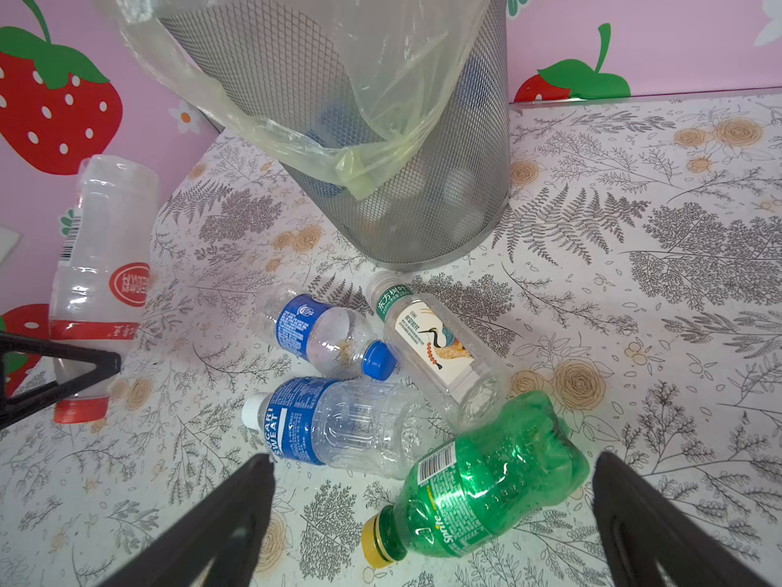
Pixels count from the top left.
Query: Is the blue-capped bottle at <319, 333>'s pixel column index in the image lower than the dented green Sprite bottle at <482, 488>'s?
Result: Yes.
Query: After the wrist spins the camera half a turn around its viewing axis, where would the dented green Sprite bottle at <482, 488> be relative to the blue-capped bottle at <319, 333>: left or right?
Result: Left.
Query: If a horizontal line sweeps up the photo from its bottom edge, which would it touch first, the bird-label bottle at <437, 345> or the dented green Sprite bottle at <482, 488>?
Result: The dented green Sprite bottle.
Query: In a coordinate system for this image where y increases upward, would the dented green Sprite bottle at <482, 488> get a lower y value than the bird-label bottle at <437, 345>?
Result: Yes.
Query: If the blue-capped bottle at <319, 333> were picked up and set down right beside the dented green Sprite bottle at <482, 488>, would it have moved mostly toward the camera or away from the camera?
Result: Toward the camera.
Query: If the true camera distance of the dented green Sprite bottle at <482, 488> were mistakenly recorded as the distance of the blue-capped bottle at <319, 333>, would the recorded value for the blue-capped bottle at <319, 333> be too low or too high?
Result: Too low.
